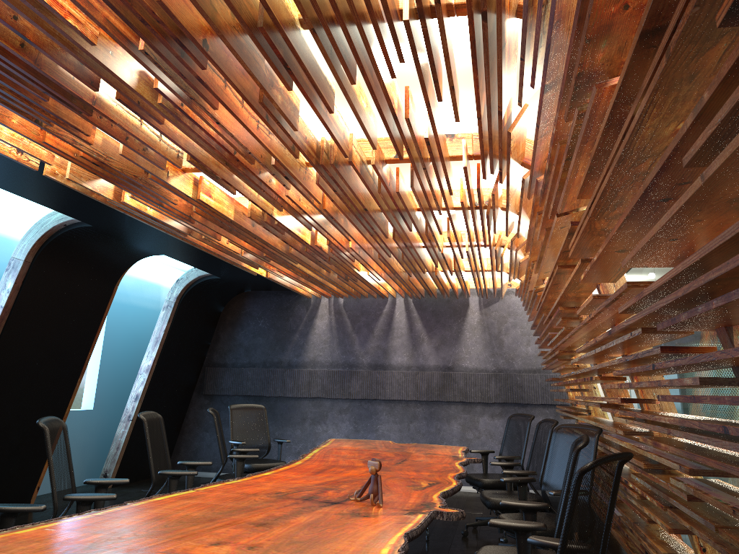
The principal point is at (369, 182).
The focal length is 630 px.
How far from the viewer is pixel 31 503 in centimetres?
759

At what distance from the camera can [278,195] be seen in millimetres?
5088

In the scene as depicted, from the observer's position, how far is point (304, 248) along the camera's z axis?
7.17 m

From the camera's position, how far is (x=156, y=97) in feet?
11.6

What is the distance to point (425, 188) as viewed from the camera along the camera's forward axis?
16.1 feet

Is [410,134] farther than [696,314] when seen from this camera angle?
Yes

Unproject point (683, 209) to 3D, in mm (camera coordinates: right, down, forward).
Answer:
(870, 76, 1756)

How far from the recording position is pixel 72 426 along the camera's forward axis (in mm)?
9092

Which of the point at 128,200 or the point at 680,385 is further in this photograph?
the point at 128,200

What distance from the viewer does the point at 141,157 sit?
14.8 ft

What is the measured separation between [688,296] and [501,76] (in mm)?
1450

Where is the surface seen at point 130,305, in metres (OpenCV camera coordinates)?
(-4.01, 2.08, 10.65)

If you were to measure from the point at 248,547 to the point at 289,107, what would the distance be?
2203 millimetres

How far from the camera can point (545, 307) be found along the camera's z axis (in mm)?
6557

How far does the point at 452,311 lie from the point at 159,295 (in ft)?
17.4

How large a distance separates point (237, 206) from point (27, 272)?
8.60ft

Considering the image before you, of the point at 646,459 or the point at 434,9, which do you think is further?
the point at 646,459

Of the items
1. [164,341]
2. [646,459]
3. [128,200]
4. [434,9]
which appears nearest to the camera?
[434,9]

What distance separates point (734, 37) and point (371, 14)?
147cm

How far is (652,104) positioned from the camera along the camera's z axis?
1785 mm

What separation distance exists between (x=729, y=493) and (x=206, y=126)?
10.4 feet

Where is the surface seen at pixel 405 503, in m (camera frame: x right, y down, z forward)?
(0.21, 1.87, 3.69)

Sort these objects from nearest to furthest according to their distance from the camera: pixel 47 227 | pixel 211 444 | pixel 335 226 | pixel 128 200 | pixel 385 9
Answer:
pixel 385 9 → pixel 128 200 → pixel 335 226 → pixel 47 227 → pixel 211 444
